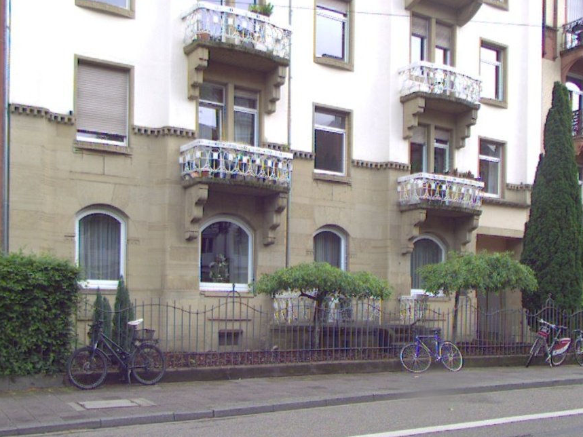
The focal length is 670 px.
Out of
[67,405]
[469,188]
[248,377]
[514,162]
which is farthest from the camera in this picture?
[514,162]

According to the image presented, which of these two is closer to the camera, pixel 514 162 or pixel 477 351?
pixel 477 351

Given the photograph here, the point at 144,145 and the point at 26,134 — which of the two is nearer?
the point at 26,134

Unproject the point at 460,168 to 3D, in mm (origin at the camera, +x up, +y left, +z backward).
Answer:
(1509, -5493, -22539)

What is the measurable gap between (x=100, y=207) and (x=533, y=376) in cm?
1112

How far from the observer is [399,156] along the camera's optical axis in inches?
893

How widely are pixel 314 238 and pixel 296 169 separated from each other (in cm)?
234

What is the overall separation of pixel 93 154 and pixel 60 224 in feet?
6.46

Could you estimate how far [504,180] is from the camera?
85.2 ft

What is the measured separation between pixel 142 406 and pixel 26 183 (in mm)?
9106

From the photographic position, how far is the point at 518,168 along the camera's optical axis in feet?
86.4

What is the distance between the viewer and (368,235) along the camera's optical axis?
22093 mm

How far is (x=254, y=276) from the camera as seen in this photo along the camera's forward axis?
16.8 m

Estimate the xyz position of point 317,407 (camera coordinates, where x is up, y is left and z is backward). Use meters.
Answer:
(-2.55, -0.37, -9.20)

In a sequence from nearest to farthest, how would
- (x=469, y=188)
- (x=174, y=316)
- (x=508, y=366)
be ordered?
(x=508, y=366) → (x=174, y=316) → (x=469, y=188)

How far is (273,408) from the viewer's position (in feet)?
30.2

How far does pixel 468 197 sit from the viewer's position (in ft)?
75.2

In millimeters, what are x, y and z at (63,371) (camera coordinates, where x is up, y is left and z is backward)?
(-2320, 3627, -10247)

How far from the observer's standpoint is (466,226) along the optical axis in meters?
23.5

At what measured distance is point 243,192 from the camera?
19.1 metres

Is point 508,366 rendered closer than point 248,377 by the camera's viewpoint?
No

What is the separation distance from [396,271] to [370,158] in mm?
3619

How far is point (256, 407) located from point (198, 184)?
9087 millimetres
